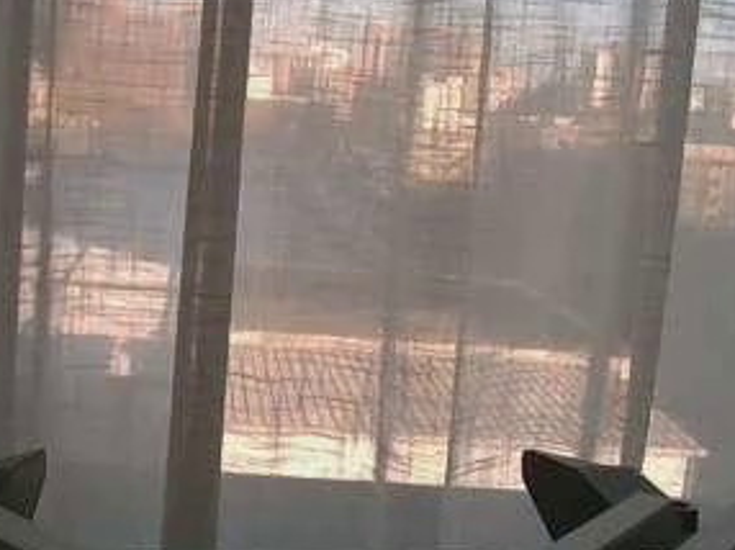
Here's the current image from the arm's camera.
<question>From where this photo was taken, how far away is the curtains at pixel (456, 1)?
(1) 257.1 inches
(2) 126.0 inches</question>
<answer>(2) 126.0 inches</answer>
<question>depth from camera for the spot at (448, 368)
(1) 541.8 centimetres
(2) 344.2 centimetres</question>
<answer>(2) 344.2 centimetres</answer>
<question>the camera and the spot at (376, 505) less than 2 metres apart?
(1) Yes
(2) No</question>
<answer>(2) No</answer>
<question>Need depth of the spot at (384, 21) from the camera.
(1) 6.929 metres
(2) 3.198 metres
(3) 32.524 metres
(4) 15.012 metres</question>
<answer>(2) 3.198 metres</answer>
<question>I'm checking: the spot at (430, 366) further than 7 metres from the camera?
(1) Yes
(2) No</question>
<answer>(2) No</answer>
